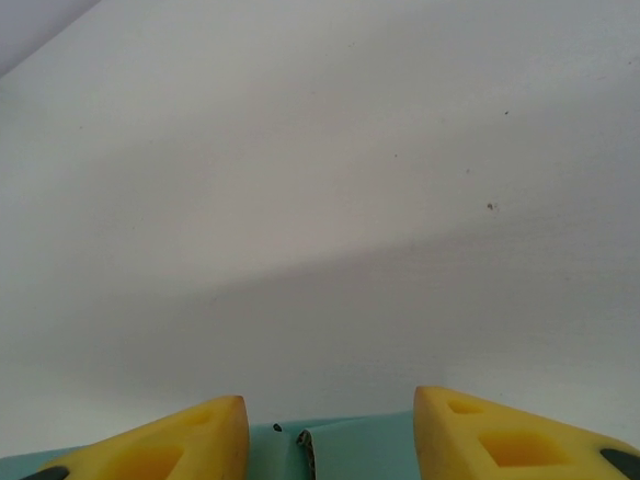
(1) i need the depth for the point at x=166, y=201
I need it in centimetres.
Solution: 31.6 cm
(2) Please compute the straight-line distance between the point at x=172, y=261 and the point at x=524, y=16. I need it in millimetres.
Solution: 247 mm
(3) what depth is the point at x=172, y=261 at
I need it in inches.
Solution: 11.6 in
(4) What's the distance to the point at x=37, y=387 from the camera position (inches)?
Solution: 13.8 in
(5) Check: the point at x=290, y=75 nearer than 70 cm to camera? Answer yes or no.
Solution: Yes
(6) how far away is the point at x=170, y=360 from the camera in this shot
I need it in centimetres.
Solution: 26.9 cm
